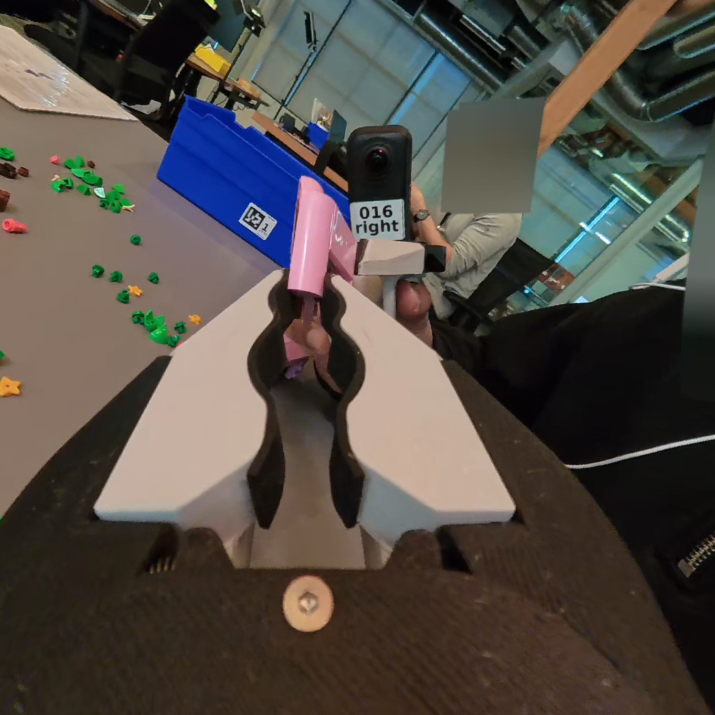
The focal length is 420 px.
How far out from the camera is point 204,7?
69.24 inches

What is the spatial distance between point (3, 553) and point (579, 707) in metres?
0.072

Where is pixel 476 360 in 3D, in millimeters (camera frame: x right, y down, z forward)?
(113, -2, 436)

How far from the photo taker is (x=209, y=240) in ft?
1.447

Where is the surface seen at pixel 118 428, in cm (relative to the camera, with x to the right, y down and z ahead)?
(-4.4, 1.2, 7.5)

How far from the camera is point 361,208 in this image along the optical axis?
0.303 metres

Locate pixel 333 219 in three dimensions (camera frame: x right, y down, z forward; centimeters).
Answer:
(-0.9, -4.7, 13.7)

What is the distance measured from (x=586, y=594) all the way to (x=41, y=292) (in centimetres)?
27.4

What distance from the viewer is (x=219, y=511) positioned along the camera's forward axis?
0.219ft

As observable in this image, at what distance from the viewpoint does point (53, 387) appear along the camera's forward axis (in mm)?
187

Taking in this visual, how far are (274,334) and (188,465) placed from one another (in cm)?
4.0

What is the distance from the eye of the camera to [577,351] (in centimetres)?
37.1

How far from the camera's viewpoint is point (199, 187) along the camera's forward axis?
1.579ft

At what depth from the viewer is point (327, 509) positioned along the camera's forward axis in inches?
10.19

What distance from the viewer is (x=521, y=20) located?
4308mm

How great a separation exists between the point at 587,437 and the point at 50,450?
316 mm

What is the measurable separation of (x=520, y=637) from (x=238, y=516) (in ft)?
0.137

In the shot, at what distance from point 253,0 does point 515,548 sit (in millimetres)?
6222
